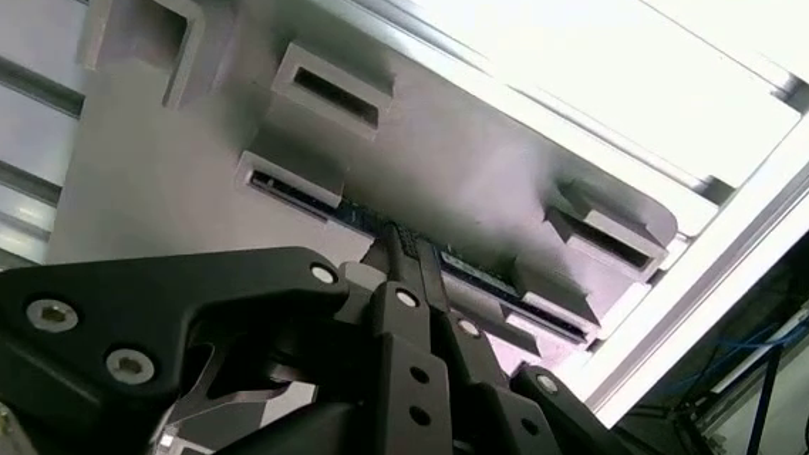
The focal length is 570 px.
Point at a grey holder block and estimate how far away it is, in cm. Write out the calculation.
Location: (309, 80)
Endpoints: (280, 66), (381, 118)
Size in the image = √((381 − 280)² + (118 − 66)²) = 114 px
Actual size ≈ 3.5 cm
Depth = focal length × actual size ÷ size in the image = 570 × 3.5 ÷ 114 = 17.5 cm
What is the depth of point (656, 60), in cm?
18.9
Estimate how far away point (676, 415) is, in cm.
118.4
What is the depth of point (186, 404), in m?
0.100
